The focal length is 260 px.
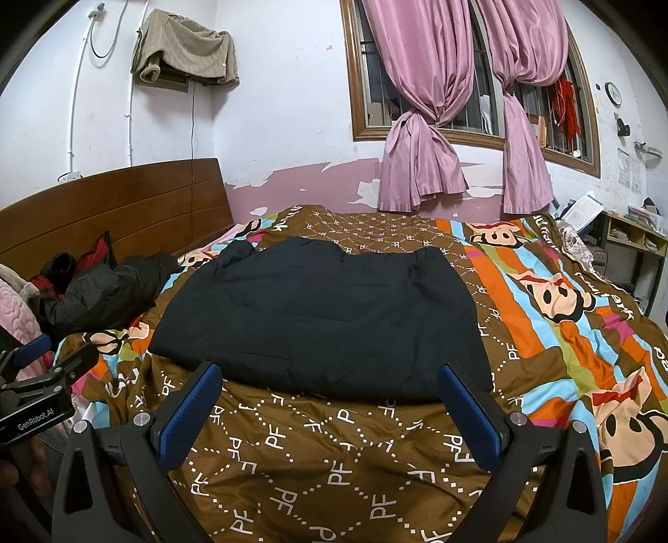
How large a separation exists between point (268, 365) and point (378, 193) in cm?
128.6

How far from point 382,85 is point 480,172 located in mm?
752

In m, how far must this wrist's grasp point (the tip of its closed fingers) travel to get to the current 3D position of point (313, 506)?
0.19

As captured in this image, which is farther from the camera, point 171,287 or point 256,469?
point 171,287

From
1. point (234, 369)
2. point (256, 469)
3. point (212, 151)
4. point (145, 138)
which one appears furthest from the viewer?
point (212, 151)

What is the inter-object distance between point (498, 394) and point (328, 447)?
261mm

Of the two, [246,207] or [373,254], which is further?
[246,207]

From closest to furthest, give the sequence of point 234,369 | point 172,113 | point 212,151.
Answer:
point 234,369 → point 172,113 → point 212,151

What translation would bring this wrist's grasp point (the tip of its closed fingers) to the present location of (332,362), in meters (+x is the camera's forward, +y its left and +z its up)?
(0.181, -0.002, -0.052)

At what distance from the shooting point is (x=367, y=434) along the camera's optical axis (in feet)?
1.00

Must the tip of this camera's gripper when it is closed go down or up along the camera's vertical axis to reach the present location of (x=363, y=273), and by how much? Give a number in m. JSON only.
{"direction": "up", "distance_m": 0.065}

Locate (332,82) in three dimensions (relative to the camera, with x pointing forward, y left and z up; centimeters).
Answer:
(111.0, -1.4, 118.3)

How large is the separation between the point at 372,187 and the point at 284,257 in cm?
110.6

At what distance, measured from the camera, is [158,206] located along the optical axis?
94.7 centimetres

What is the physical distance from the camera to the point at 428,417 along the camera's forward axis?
31.1cm

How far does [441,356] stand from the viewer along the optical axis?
1.008 feet

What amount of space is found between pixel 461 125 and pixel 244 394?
5.276 ft

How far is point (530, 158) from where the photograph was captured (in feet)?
3.17

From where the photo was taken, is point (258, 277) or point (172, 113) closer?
point (258, 277)

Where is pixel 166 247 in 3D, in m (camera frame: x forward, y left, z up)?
(1.020, 0.767, 0.203)

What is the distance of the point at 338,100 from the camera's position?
3.794 ft

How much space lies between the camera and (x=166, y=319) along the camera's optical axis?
36.9 centimetres

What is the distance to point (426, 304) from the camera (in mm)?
370

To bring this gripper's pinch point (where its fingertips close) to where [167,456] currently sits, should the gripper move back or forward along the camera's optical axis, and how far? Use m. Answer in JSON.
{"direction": "back", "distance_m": 0.073}

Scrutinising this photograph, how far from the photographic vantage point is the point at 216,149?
140.2 centimetres

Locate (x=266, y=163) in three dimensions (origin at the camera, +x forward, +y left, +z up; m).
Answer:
(1.406, 0.384, 0.780)

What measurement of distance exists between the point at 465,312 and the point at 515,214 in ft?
4.28
